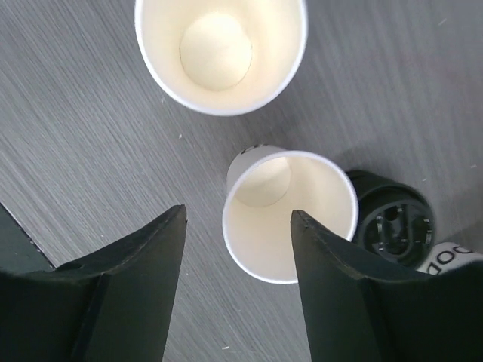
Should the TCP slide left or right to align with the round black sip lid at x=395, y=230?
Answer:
right
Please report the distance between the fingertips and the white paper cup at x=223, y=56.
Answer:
~16.1 cm
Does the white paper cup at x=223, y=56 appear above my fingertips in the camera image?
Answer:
yes
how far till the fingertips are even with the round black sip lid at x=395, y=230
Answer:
~4.3 cm
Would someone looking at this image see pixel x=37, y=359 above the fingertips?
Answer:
no
